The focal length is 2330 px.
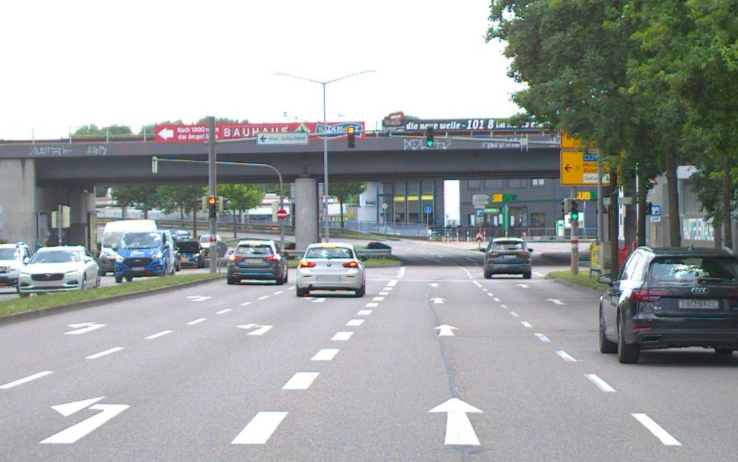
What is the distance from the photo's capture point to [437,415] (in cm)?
1959

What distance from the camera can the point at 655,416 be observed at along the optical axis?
19.7m

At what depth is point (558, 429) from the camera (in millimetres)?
18536

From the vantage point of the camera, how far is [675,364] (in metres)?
27.1

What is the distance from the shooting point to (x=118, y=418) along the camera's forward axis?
63.2 feet

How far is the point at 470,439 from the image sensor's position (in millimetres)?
17448

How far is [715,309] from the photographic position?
88.6ft

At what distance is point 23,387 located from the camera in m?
23.2

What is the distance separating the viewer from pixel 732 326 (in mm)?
27050
